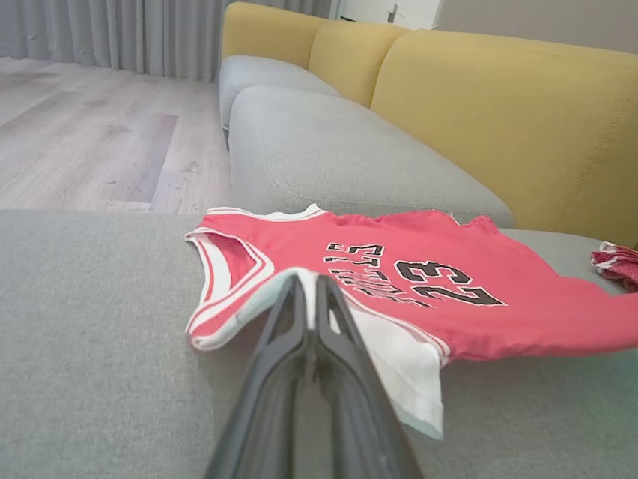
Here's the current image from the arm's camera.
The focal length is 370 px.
Which is the closer of the two, point <548, 249> or point <169, 77>? Format: JSON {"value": "point <548, 249>"}
Which is the closer of the two, point <252, 74> or point <205, 193>? Format: JSON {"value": "point <205, 193>"}
Which is the closer of the two, point <213, 32> or point <47, 220>? Format: JSON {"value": "point <47, 220>"}
